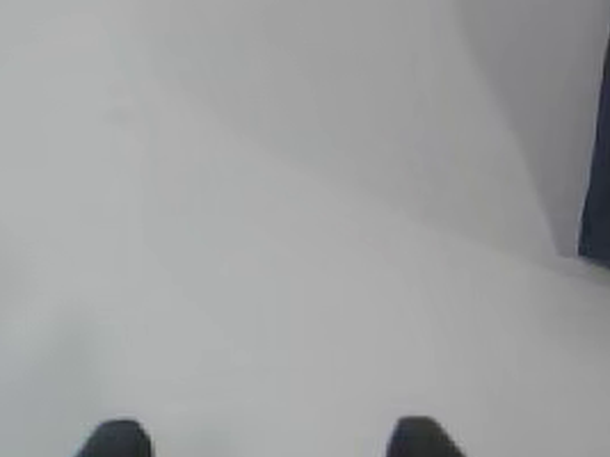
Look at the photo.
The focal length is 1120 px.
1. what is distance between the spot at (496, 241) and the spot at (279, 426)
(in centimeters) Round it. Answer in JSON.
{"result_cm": 11}
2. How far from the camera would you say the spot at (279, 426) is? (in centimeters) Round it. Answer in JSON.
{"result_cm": 39}
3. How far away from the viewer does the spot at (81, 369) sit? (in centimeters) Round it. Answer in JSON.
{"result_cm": 40}
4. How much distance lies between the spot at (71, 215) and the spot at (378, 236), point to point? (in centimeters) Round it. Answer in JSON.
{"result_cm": 12}
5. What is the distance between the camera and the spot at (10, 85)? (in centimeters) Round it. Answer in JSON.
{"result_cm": 48}
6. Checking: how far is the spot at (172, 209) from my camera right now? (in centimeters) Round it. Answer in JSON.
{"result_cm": 44}
